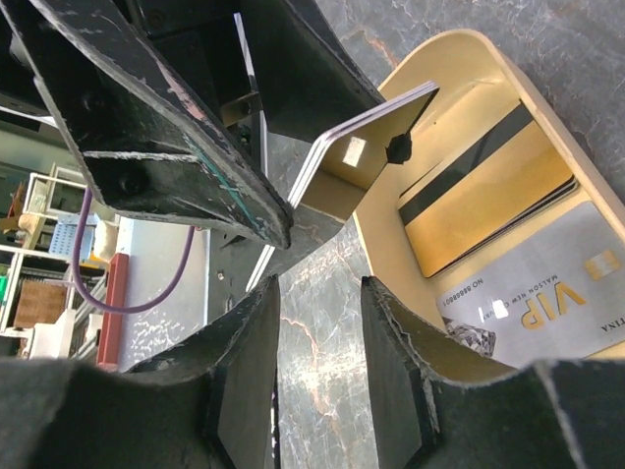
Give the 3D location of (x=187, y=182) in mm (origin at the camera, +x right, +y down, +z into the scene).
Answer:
(-40, -17, 138)

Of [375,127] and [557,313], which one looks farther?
[557,313]

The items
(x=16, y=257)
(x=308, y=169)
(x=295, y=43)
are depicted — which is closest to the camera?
(x=308, y=169)

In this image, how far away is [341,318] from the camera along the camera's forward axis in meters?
0.284

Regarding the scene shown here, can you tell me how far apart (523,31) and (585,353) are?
164mm

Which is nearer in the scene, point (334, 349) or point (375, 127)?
point (375, 127)

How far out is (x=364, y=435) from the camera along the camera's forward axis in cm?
24.5

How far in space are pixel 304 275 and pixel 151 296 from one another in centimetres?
36.7

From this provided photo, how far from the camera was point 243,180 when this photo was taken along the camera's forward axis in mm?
115

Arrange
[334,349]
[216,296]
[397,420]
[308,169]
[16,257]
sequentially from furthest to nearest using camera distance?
[16,257], [216,296], [334,349], [308,169], [397,420]

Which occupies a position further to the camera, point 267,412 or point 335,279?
point 335,279

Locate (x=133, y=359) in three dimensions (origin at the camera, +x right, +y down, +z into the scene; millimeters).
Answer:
(-260, 181, 620)

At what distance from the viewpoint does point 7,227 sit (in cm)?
424.0

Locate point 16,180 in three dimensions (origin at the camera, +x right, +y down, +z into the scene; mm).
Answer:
(-3376, -617, 4905)

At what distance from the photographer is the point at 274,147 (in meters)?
0.419

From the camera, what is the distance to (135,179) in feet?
0.507

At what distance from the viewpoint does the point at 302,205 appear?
11.5 centimetres

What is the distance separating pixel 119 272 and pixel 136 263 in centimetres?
4.6

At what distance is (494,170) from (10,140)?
20.959 ft

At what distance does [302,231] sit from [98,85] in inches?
3.27

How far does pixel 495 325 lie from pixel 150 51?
172mm

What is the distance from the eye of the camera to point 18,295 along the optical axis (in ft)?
10.447

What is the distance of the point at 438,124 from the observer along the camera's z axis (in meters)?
0.245
